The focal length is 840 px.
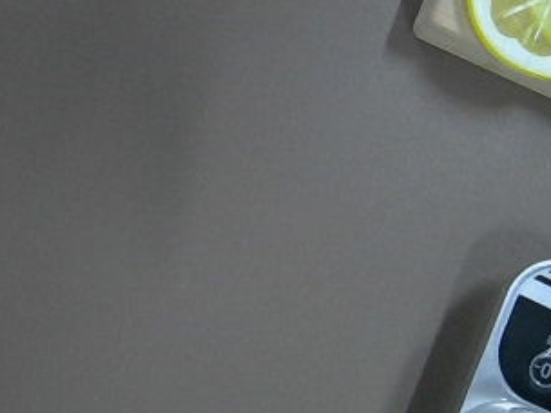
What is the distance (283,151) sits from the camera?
0.301 metres

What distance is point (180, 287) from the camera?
0.944ft

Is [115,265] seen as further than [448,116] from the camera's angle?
No

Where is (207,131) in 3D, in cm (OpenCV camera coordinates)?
(-2.4, -2.6, 29.5)

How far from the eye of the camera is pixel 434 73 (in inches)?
12.52

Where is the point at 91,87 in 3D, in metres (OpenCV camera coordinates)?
(-0.062, -0.040, 0.287)

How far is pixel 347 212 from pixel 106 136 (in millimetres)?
89

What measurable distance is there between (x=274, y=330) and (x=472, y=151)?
9.9 centimetres

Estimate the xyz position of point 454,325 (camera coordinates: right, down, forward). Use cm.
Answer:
(6.5, 4.3, 31.1)

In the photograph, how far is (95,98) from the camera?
0.941 ft

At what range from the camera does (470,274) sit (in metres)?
0.314

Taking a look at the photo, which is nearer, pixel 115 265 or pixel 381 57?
pixel 115 265

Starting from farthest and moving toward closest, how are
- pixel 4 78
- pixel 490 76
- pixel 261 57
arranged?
1. pixel 490 76
2. pixel 261 57
3. pixel 4 78

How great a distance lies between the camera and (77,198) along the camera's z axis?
0.925 ft

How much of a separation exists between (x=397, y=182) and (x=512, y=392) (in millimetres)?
83

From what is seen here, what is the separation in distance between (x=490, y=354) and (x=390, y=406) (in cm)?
4.0

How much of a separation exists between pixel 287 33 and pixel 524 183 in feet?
0.341

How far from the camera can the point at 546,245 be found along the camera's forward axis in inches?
12.71

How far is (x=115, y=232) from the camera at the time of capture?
0.931 ft

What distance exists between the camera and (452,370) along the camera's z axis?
12.16 inches

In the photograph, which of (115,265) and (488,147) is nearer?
(115,265)

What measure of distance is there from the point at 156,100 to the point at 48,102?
0.037m

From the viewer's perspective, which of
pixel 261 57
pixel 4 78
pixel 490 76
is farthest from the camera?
pixel 490 76
